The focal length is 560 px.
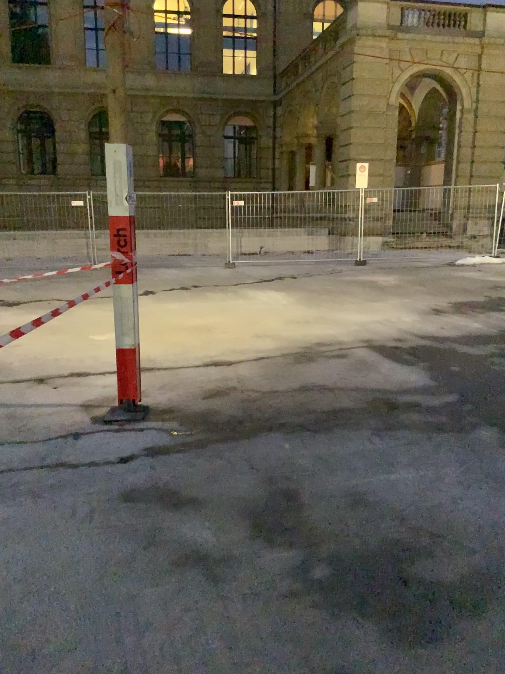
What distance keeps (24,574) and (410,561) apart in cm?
170

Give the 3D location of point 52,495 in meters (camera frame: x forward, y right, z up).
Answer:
(3.12, -1.11, -0.92)

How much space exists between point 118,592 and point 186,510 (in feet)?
2.18

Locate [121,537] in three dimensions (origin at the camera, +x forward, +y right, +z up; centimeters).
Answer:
(270, -63, -100)

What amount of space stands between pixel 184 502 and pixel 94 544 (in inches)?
21.0

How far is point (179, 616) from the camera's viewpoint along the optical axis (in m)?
2.17

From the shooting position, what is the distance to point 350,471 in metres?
3.31

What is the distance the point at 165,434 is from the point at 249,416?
0.68m

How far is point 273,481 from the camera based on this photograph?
10.6 feet

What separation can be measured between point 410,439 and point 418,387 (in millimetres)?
1135

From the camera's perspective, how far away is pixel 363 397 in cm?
457

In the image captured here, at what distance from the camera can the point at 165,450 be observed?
3689 millimetres

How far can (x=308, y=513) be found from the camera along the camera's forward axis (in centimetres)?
287

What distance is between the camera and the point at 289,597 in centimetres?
225

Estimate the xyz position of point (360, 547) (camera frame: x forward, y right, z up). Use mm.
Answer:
(2566, 500, -1001)

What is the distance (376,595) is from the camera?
225cm

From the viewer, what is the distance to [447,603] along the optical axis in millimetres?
2201
